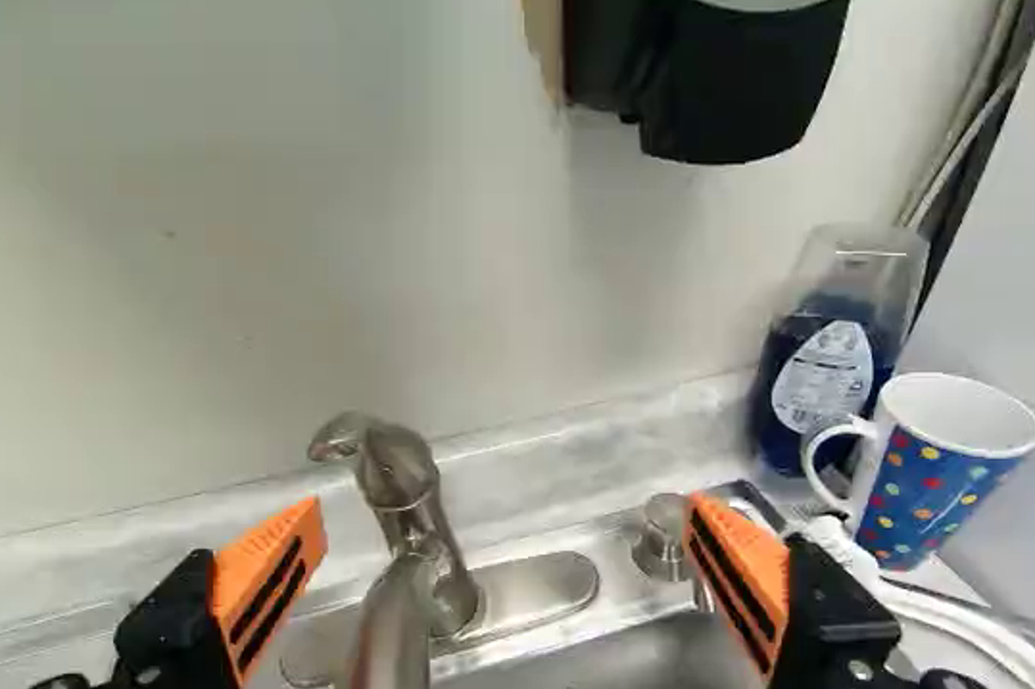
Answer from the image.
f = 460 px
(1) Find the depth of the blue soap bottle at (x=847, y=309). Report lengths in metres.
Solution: 0.318m.
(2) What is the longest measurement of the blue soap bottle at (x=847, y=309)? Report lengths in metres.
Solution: 0.206m.
